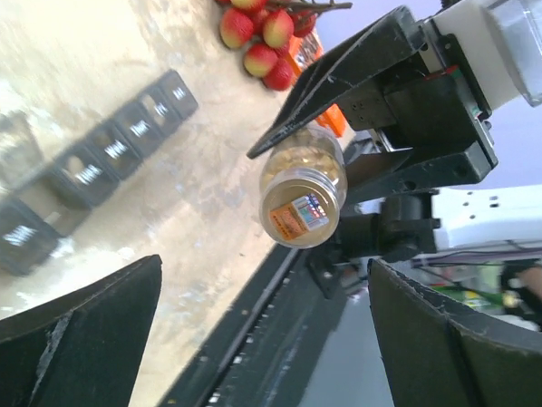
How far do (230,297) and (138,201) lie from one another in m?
0.131

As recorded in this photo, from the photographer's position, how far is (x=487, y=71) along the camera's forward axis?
170 millimetres

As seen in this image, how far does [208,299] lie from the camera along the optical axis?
0.325 m

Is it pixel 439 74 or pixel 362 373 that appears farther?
pixel 362 373

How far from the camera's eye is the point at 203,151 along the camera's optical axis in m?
0.353

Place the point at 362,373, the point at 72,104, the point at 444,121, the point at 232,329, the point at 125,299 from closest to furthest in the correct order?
1. the point at 125,299
2. the point at 444,121
3. the point at 72,104
4. the point at 232,329
5. the point at 362,373

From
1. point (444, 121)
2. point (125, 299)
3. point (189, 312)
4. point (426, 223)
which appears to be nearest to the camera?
point (125, 299)

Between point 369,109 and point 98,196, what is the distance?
19.0 centimetres

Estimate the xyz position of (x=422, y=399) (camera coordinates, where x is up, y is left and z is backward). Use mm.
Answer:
(-52, -40, -91)

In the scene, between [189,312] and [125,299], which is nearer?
[125,299]

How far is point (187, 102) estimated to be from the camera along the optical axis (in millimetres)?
314

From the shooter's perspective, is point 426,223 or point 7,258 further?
point 426,223

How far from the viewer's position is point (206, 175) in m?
0.350

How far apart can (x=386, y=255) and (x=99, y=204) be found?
35.4 centimetres

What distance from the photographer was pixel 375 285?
5.29 inches

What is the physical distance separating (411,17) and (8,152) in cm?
24.1

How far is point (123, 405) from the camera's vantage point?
11.4 centimetres

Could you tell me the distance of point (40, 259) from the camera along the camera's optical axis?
0.202m

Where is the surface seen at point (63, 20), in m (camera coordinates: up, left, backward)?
(0.134, 0.152, -0.262)

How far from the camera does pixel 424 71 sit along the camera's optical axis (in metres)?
0.189

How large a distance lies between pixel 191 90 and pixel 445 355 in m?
0.333

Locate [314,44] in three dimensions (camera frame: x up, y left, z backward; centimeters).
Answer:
(24.5, -6.7, -54.4)

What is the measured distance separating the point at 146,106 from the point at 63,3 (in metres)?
0.092
